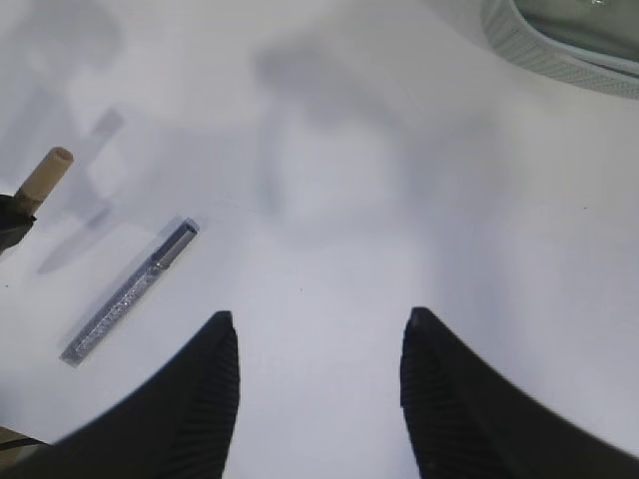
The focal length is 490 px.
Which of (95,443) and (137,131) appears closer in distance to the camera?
(95,443)

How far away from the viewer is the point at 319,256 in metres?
0.34

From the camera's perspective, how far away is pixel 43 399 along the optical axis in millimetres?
359

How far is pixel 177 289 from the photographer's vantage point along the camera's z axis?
0.34 meters

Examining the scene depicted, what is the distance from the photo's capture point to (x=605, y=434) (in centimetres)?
33.2

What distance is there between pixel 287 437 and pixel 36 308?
0.659ft

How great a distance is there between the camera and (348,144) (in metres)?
0.33

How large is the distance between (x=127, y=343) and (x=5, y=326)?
91mm

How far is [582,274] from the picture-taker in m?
0.33

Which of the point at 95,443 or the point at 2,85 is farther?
the point at 2,85

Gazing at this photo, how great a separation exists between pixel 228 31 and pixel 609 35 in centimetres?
24.4

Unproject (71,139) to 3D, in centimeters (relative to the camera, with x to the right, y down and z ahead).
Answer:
(-17.3, -5.6, 34.1)

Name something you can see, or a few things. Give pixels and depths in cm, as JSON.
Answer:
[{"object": "silver glue stick", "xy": [131, 291], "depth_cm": 33.4}, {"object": "pale green woven basket", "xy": [559, 52], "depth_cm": 23.1}]

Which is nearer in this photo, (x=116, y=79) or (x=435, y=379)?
(x=435, y=379)

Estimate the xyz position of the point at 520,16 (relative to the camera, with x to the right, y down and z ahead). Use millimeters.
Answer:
(92, -94, 228)

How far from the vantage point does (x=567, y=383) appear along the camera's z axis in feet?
1.09

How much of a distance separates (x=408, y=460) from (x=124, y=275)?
23.7cm

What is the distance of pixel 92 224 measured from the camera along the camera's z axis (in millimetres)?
345
